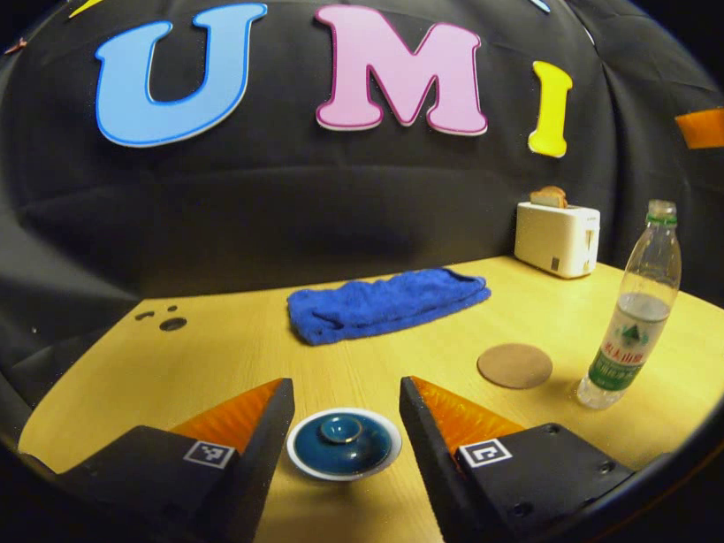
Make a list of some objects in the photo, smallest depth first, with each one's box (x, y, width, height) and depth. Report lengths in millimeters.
1. round brown coaster: [477, 343, 76, 46], 271 mm
2. pink letter M: [316, 5, 171, 130], 366 mm
3. blue towel: [288, 268, 203, 77], 424 mm
4. white toaster: [514, 202, 86, 77], 474 mm
5. bread slice: [530, 186, 38, 23], 513 mm
6. yellow letter I: [528, 61, 45, 96], 513 mm

